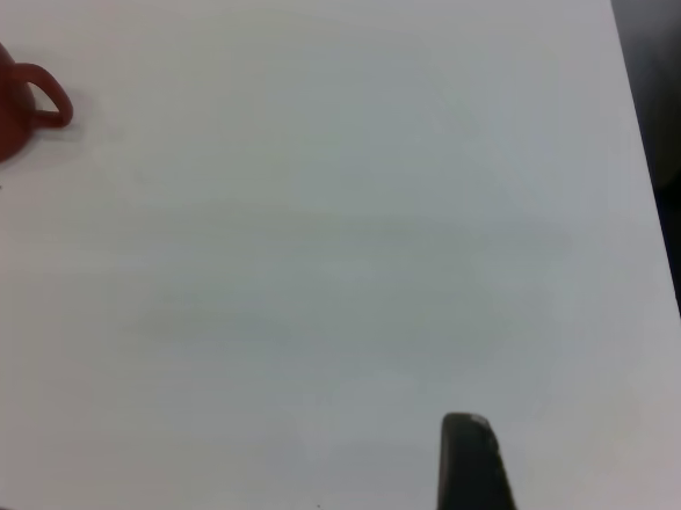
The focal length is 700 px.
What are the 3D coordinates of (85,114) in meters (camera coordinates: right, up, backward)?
(-0.212, 0.117, -0.593)

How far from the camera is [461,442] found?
11.4 centimetres

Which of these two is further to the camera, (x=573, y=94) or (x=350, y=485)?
(x=573, y=94)

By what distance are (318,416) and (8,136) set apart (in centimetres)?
32.5

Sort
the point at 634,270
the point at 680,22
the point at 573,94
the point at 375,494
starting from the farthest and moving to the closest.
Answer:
the point at 680,22, the point at 573,94, the point at 634,270, the point at 375,494

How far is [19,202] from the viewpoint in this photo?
54.8cm

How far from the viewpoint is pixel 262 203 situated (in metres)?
0.552

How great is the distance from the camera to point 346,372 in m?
0.483

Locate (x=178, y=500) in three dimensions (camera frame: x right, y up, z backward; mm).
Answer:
(-101, -154, -440)

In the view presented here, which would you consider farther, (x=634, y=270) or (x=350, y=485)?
(x=634, y=270)

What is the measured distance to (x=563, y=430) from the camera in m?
0.466

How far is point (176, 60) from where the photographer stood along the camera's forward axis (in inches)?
24.56

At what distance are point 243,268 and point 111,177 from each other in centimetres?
13.5

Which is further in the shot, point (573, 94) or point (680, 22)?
point (680, 22)

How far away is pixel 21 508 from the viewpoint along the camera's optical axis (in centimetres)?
43.6

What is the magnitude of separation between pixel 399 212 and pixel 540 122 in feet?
0.493

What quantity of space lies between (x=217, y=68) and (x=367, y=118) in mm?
140

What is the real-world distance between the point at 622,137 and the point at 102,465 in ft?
1.537

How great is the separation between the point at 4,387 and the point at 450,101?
16.13 inches

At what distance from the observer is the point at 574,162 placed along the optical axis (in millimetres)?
575

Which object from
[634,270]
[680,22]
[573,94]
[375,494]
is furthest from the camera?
[680,22]

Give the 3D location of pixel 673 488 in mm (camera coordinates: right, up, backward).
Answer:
(210, -148, -449)

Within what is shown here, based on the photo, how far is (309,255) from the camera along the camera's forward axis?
1.736 feet
